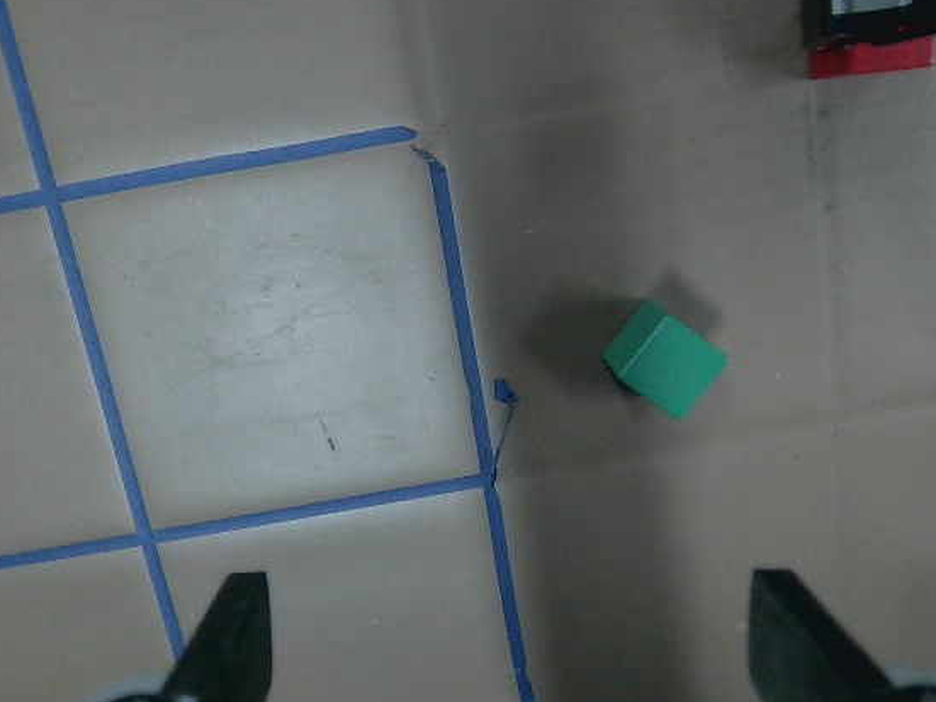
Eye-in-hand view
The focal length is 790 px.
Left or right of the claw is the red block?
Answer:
Right
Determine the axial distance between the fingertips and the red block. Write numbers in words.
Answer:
Twelve inches
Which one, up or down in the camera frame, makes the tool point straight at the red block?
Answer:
Up
